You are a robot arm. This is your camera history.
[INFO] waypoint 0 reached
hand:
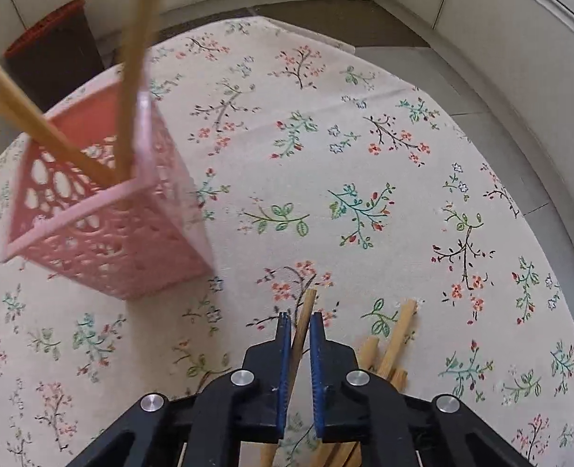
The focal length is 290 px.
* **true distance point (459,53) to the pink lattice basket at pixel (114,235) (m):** 0.917
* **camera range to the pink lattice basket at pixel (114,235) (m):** 0.097
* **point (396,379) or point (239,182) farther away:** point (239,182)
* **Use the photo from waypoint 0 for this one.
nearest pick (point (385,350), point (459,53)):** point (385,350)
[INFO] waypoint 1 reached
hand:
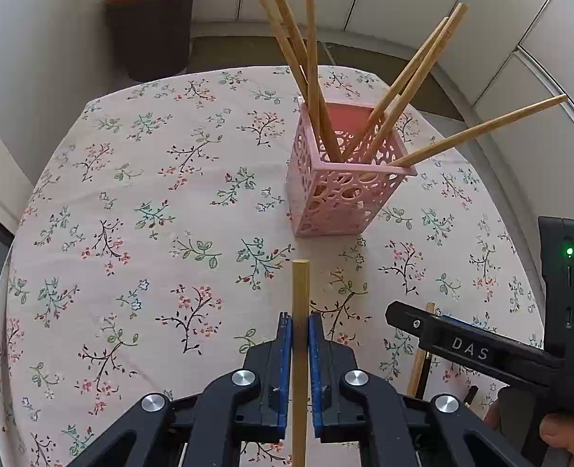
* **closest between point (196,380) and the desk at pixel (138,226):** point (196,380)
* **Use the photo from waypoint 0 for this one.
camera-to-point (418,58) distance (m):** 0.683
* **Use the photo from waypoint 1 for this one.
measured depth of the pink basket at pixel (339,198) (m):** 0.213
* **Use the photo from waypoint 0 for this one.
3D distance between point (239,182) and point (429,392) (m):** 0.184
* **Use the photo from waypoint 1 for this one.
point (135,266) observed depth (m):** 0.225
